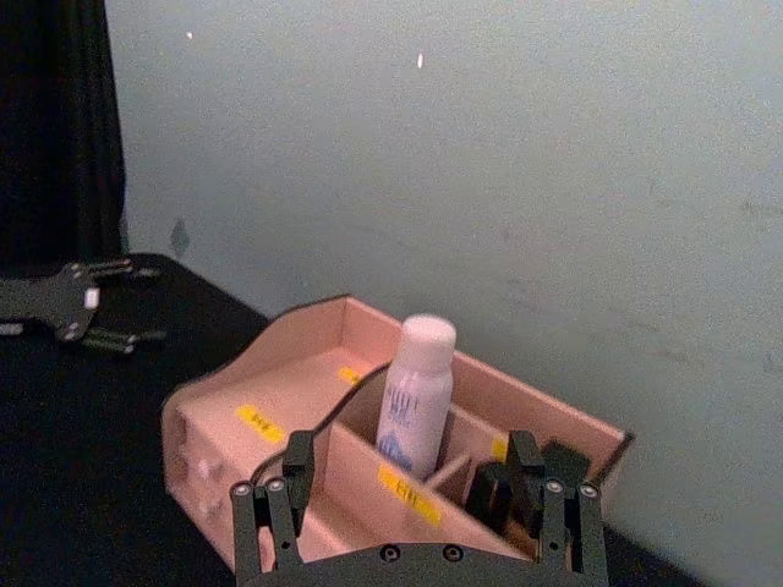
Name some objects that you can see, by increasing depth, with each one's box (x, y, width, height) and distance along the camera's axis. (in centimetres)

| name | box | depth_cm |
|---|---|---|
| white spray bottle | [376, 314, 80, 165] | 29.9 |
| pink desk organizer | [161, 297, 469, 270] | 44.9 |
| black curtain | [0, 0, 125, 265] | 89.2 |

